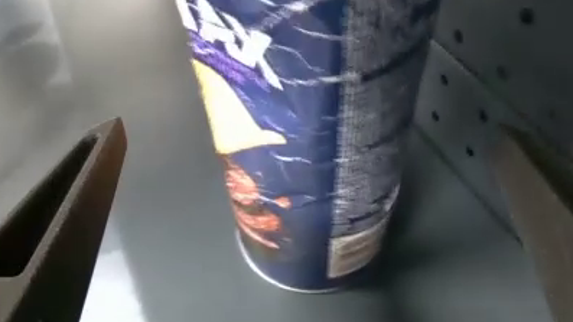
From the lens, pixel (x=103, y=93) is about 273 millimeters away.
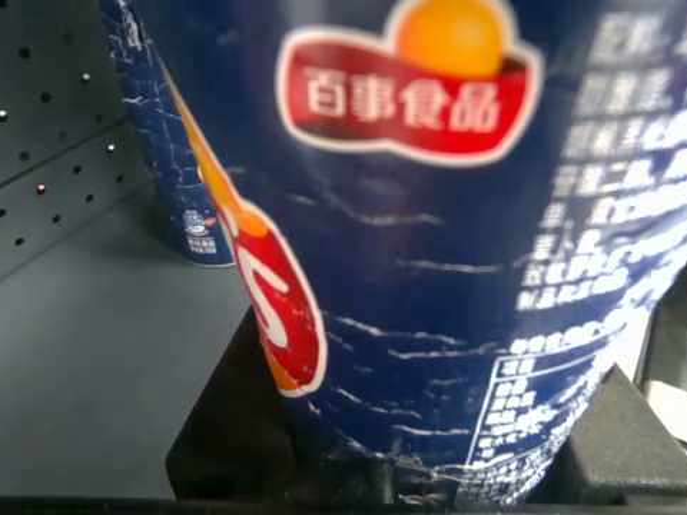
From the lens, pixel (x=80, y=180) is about 288 millimeters away.
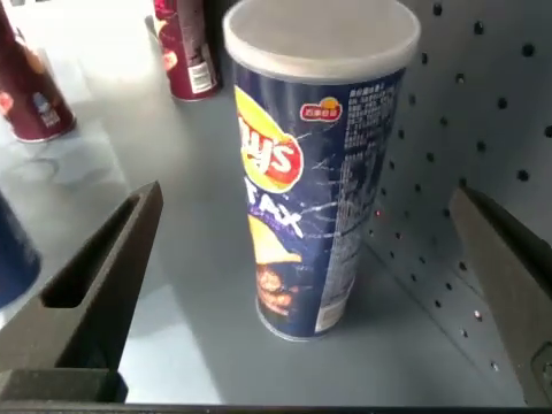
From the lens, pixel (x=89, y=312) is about 77 millimeters away.
